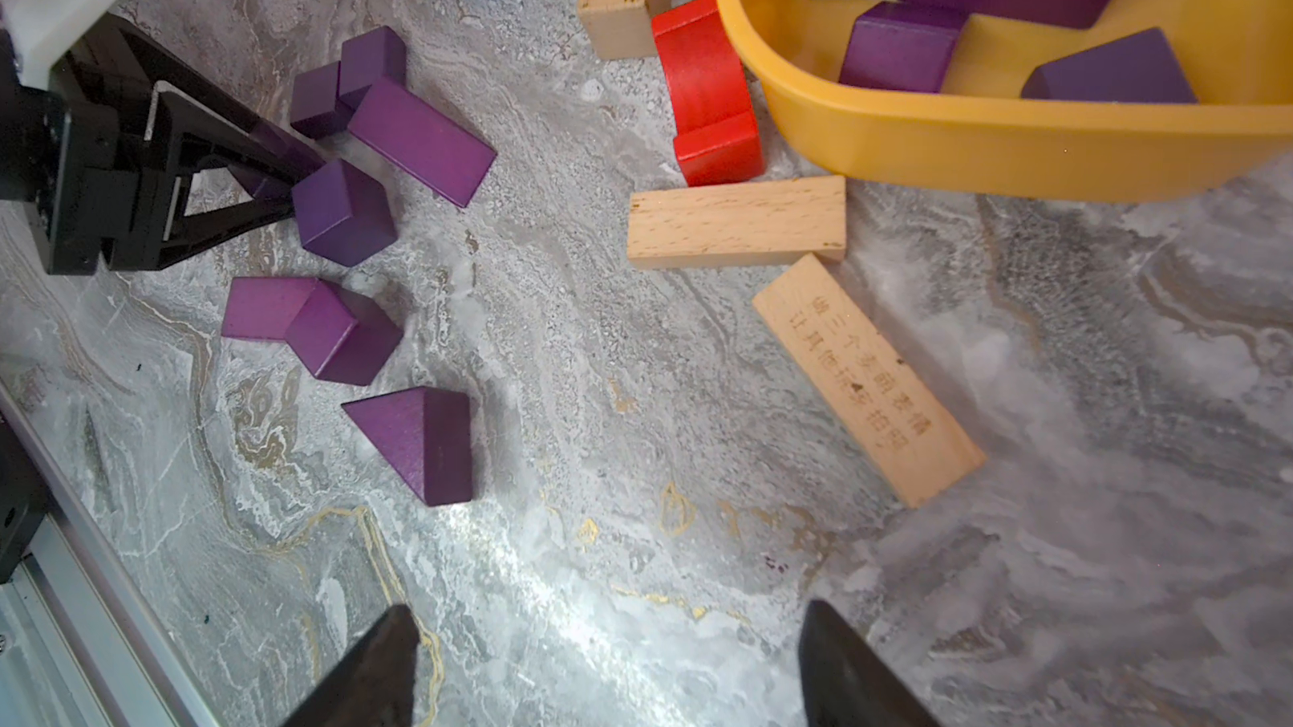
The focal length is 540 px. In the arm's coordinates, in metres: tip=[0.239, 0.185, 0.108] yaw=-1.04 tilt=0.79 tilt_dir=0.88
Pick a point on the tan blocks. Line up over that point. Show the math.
Tan blocks: at (735, 222)
Where the gripper would land: (695, 562)
Offset right in the picture ≈ 0.021 m
Offset up in the picture ≈ 0.107 m
Picture right, in the arm's axes = (cos(yaw), sin(yaw)) = (cos(-1.04), sin(-1.04)) = (0.506, -0.862)
Picture up, in the arm's axes = (-sin(yaw), cos(yaw)) = (0.862, 0.506)
Move = offset right × picture right + offset up × picture up = 0.021 × (0.506, -0.862) + 0.107 × (0.862, 0.506) = (0.103, 0.036) m
New position = tip + move = (0.239, 0.185) + (0.103, 0.036) = (0.342, 0.221) m
Length of the move = √(0.103² + 0.036²) = 0.109 m
Lined up before the move (within 0.02 m)? 0.109 ≥ 0.02, so no
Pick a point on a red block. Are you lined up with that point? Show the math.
Red block: at (703, 80)
Where the gripper would land: (695, 562)
Offset right in the picture ≈ 0.012 m
Offset up in the picture ≈ 0.161 m
Picture right, in the arm's axes = (cos(yaw), sin(yaw)) = (cos(-1.04), sin(-1.04)) = (0.506, -0.862)
Picture up, in the arm's axes = (-sin(yaw), cos(yaw)) = (0.862, 0.506)
Move = offset right × picture right + offset up × picture up = 0.012 × (0.506, -0.862) + 0.161 × (0.862, 0.506) = (0.145, 0.071) m
New position = tip + move = (0.239, 0.185) + (0.145, 0.071) = (0.384, 0.256) m
Length of the move = √(0.145² + 0.071²) = 0.161 m
Lined up (within 0.02 m)? 0.161 ≥ 0.02, so no
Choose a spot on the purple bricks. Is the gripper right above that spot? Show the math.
Purple bricks: at (423, 141)
Where the gripper would land: (695, 562)
Offset right in the picture ≈ -0.115 m
Offset up in the picture ≈ 0.164 m
Picture right, in the arm's axes = (cos(yaw), sin(yaw)) = (cos(-1.04), sin(-1.04)) = (0.506, -0.862)
Picture up, in the arm's axes = (-sin(yaw), cos(yaw)) = (0.862, 0.506)
Move = offset right × picture right + offset up × picture up = -0.115 × (0.506, -0.862) + 0.164 × (0.862, 0.506) = (0.083, 0.182) m
New position = tip + move = (0.239, 0.185) + (0.083, 0.182) = (0.322, 0.367) m
Length of the move = √(0.083² + 0.182²) = 0.200 m
Lined up (within 0.02 m)? 0.200 ≥ 0.02, so no
